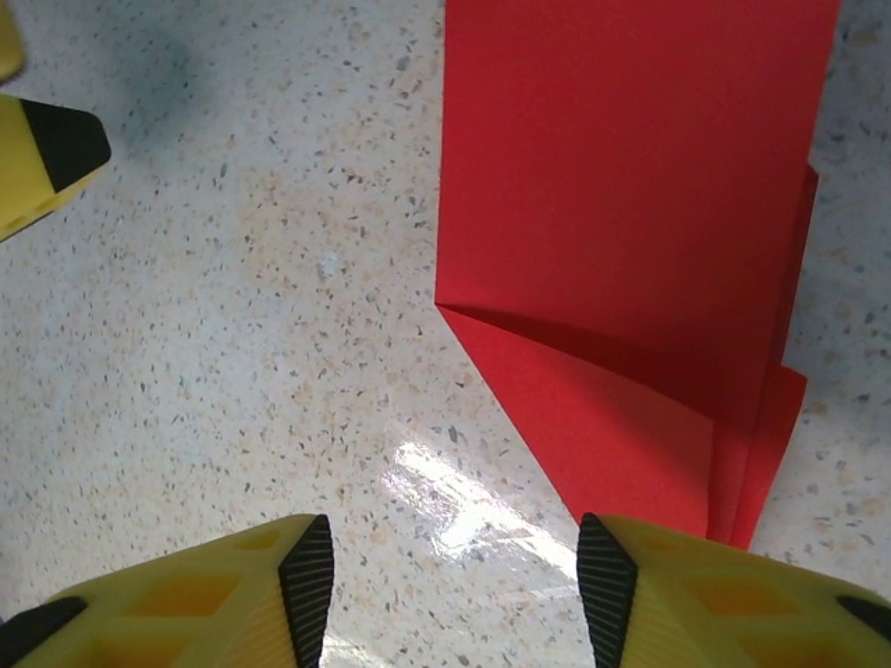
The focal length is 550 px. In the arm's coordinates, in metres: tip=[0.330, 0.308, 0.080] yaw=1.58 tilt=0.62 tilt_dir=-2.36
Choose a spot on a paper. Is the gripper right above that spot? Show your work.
Paper: pixel (627, 139)
Spot straight below the gripper: (558, 457)
Offset right in the image ≈ 0.020 m
Offset up in the image ≈ 0.083 m
Image right, in the arm's axes = (cos(yaw), sin(yaw)) = (cos(1.58), sin(1.58)) = (-0.009, 1.000)
Image up, in the arm's axes = (-sin(yaw), cos(yaw)) = (-1.000, -0.009)
Move = offset right × image right + offset up × image up = 0.020 × (-0.009, 1.000) + 0.083 × (-1.000, -0.009) = (-0.083, 0.019) m
Target = tip + move = (0.330, 0.308) + (-0.083, 0.019) = (0.247, 0.327) m
Length of the move = √((-0.083)² + 0.019²) = 0.085 m
Lined up (within 0.02 m)? 0.085 ≥ 0.02, so no
